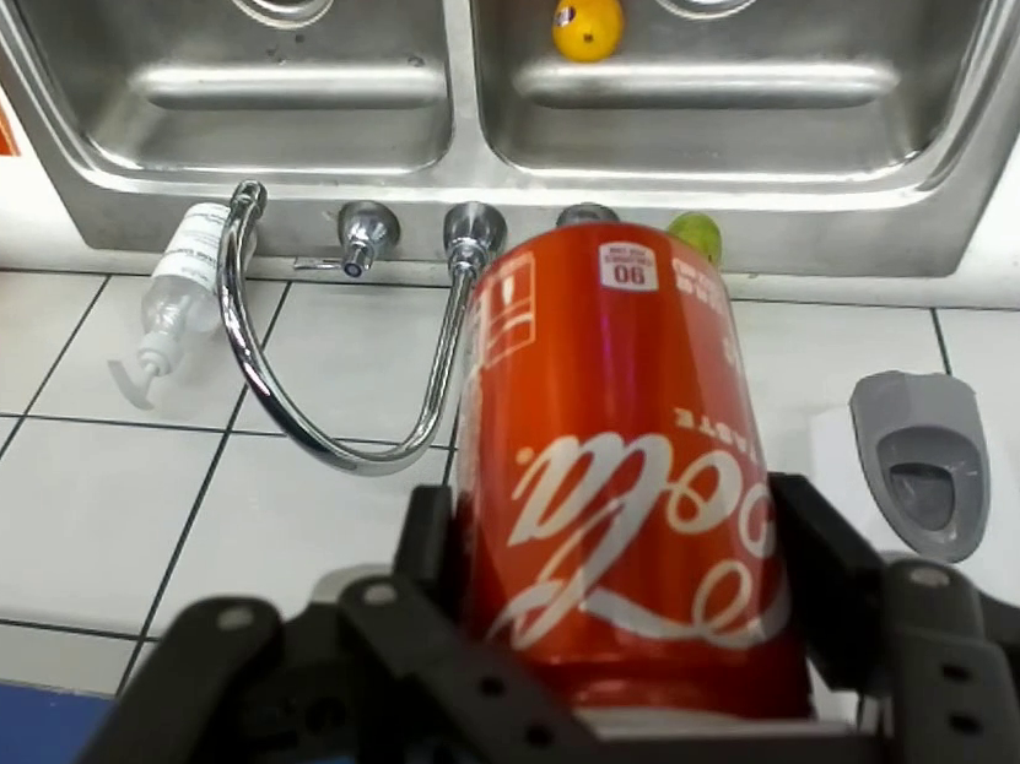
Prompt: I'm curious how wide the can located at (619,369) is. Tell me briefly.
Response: Looks like 2.0 inches.

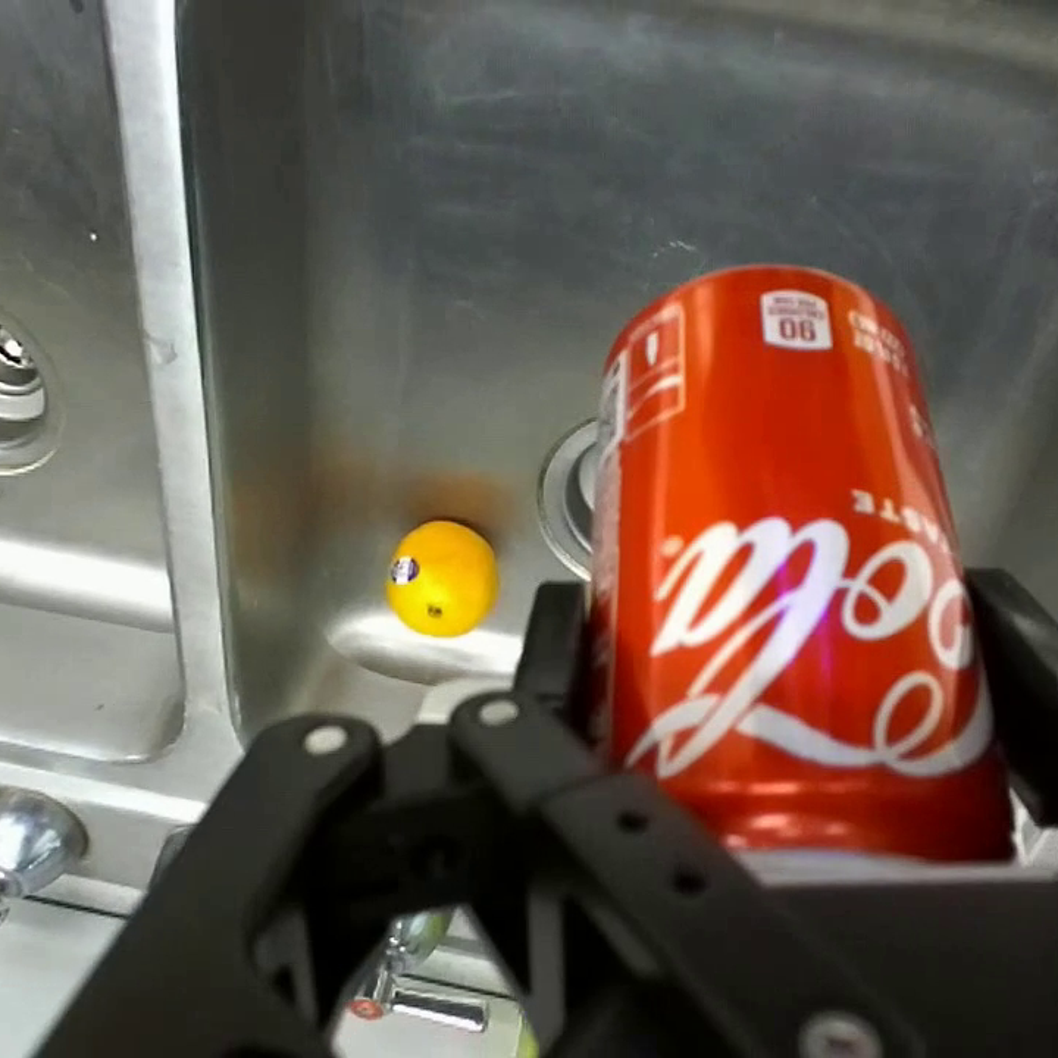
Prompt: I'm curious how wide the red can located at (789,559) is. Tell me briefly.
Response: Looks like 2.0 inches.

